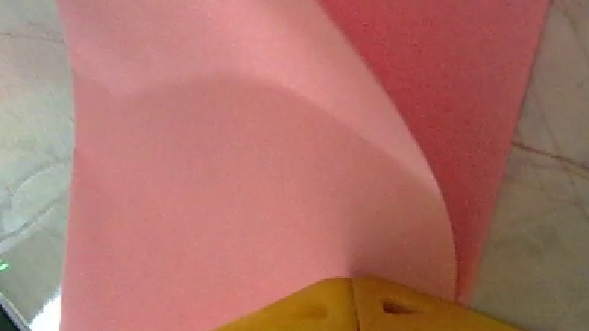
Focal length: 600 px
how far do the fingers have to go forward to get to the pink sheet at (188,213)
Estimated 15 mm.
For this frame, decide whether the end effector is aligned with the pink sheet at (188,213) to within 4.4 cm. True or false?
true
